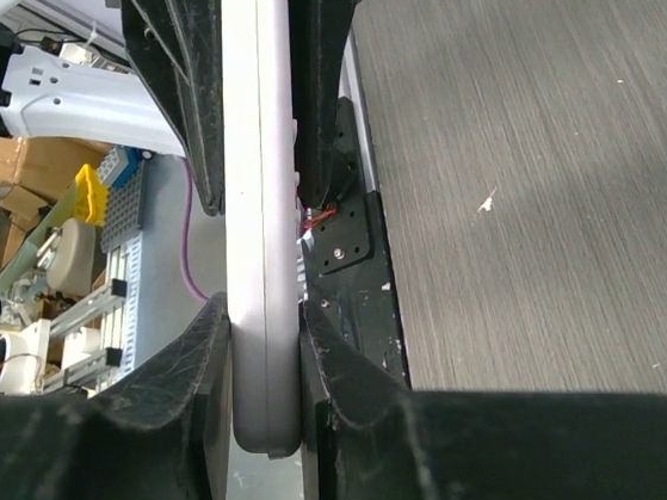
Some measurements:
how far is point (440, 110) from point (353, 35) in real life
182 mm
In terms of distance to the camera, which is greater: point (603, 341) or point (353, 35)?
point (353, 35)
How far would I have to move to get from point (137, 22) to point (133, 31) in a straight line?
4 mm
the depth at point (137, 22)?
166 mm
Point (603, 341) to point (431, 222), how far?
168 mm
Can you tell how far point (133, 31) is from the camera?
167 mm
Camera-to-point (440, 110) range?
498 mm
